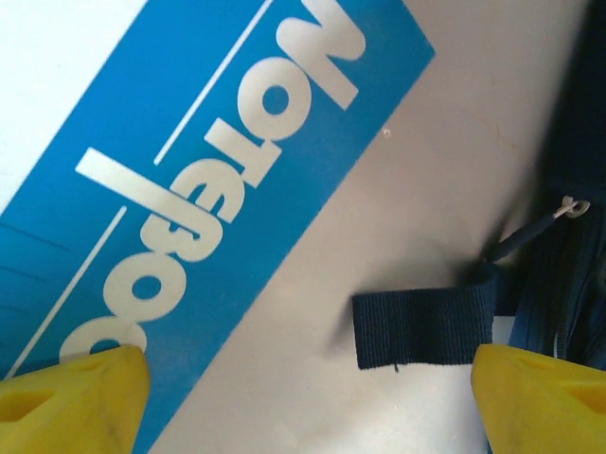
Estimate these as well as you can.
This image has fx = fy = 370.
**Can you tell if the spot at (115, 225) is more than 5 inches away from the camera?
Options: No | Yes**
No

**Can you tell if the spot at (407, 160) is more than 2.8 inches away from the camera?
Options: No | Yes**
Yes

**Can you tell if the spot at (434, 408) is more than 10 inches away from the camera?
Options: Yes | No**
No

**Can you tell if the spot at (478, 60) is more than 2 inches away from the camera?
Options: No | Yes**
Yes

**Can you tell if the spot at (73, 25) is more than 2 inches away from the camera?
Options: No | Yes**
Yes

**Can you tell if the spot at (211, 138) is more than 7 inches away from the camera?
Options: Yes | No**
No

